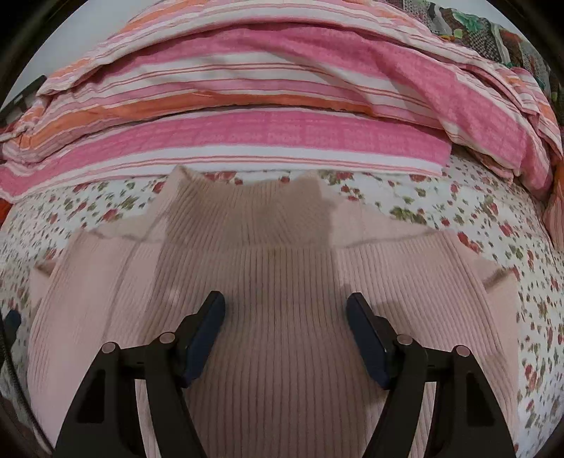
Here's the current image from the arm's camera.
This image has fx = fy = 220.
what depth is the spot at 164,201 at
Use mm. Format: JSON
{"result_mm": 158}
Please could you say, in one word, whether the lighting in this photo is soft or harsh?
Soft
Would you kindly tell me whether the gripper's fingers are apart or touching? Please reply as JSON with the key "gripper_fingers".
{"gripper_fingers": "apart"}
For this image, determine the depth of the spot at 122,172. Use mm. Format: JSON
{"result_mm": 205}
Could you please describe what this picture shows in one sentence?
A pale pink piece of knitted-looking fabric lies on a floral-patterned cloth, with a bunched pink, white and orange striped cloth behind it and two black gripper fingers in front.
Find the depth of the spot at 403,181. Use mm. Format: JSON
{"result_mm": 195}
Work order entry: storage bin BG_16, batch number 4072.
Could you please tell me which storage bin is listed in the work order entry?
The storage bin listed is BG_16.
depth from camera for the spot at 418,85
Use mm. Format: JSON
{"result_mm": 156}
